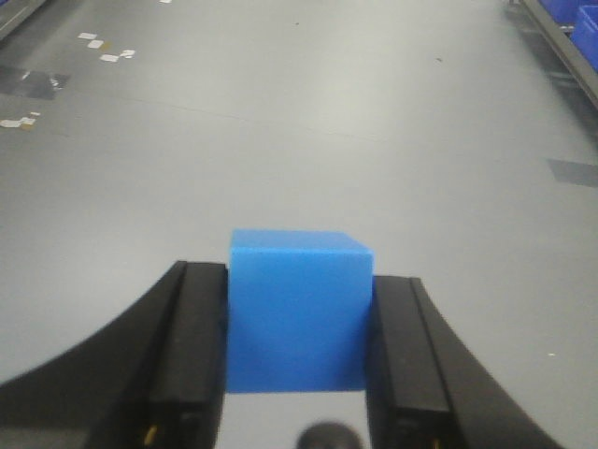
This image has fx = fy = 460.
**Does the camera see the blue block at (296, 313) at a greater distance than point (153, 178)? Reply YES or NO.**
NO.

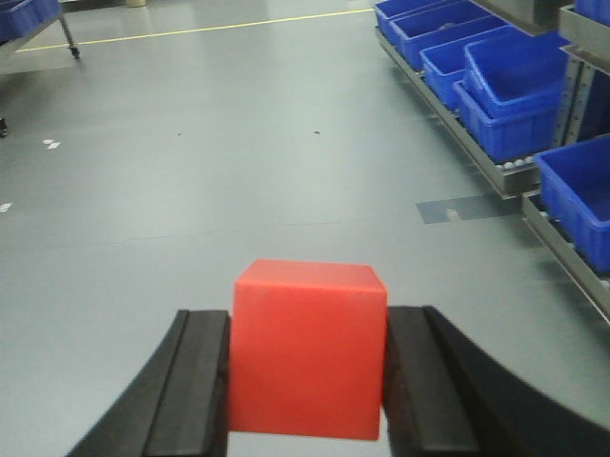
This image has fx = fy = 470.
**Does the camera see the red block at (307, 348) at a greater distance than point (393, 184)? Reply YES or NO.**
NO.

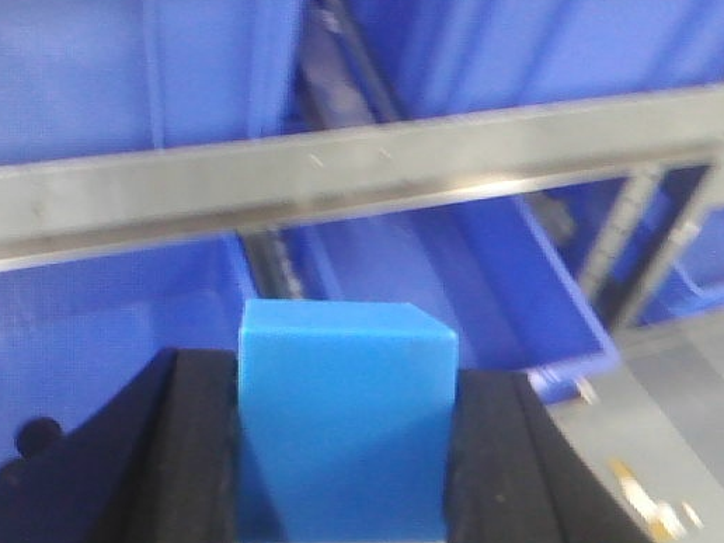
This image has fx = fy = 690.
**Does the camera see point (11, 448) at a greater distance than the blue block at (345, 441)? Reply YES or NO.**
YES.

